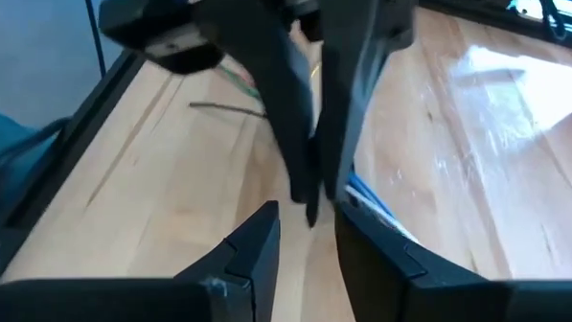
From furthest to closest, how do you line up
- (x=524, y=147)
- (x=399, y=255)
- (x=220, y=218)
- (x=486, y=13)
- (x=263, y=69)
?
(x=486, y=13)
(x=524, y=147)
(x=220, y=218)
(x=263, y=69)
(x=399, y=255)

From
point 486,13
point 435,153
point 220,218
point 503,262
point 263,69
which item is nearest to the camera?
point 263,69

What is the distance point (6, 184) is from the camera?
15.2 centimetres

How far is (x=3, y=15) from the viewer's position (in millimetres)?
1384

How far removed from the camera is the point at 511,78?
347 millimetres

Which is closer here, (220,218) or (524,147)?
(220,218)

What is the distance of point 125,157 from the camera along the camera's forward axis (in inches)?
7.28

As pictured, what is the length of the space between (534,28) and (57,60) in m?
1.58

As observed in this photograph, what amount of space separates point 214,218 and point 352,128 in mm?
101

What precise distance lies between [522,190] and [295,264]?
0.20 metres

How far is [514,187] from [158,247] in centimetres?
25.9

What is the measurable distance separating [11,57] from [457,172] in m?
1.67

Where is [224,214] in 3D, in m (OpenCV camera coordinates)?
(-0.035, 0.030, 0.176)

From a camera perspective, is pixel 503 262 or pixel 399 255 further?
pixel 503 262

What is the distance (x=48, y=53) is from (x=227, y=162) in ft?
5.09

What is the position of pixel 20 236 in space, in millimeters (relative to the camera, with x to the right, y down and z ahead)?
(-128, 36, 145)

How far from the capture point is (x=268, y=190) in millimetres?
192

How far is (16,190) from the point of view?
0.16 m

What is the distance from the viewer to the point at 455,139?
0.863 feet

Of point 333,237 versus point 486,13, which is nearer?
point 333,237

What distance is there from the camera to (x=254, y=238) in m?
0.07

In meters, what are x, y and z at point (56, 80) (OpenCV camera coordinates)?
(-0.930, -0.327, 1.230)

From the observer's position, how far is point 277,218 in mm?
88
